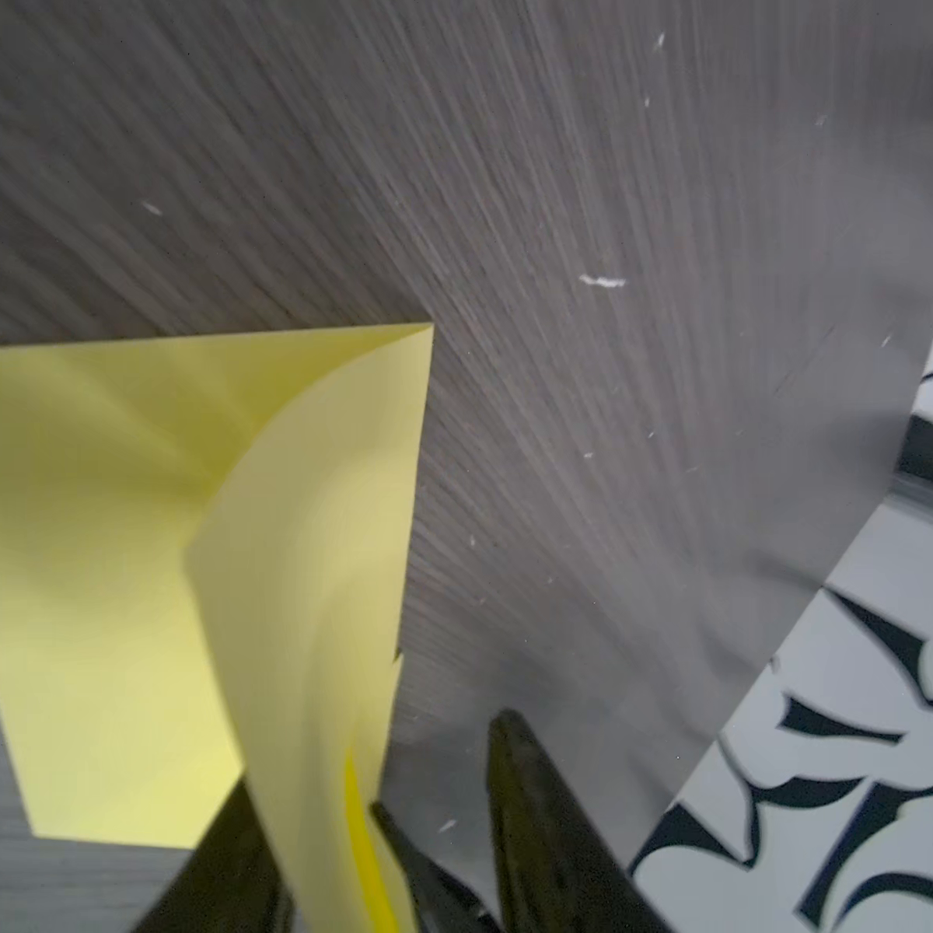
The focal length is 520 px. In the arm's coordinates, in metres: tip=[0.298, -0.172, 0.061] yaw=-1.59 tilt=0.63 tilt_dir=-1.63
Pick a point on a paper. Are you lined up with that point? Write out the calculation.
Paper: pixel (98, 452)
Where the gripper would land if lowered vertically: (266, 586)
Error right in the picture ≈ -0.028 m
Error up in the picture ≈ 0.044 m
Picture right, in the arm's axes = (cos(yaw), sin(yaw)) = (cos(-1.59), sin(-1.59)) = (-0.019, -1.000)
Picture up, in the arm's axes = (-sin(yaw), cos(yaw)) = (1.000, -0.019)
Move = error right · picture right + error up · picture up = -0.028 · (-0.019, -1.000) + 0.044 · (1.000, -0.019) = (0.045, 0.027) m
New position = tip + move = (0.298, -0.172) + (0.045, 0.027) = (0.343, -0.145) m
Length of the move = √(0.045² + 0.027²) = 0.052 m
Lined up (within 0.02 m)? 0.052 ≥ 0.02, so no
